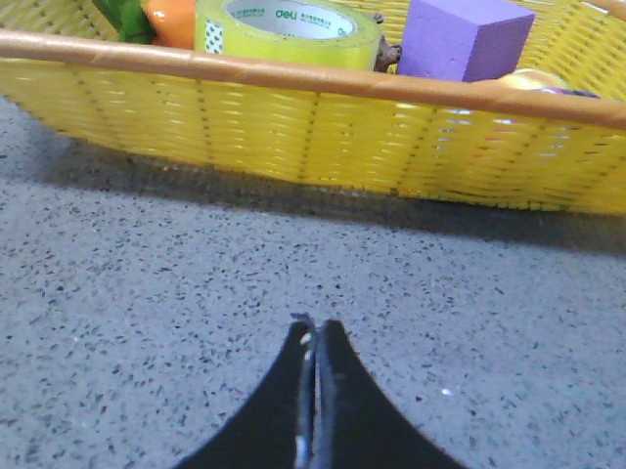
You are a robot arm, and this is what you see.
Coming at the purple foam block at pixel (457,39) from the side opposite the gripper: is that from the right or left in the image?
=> right
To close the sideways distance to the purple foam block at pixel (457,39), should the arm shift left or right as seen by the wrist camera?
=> right
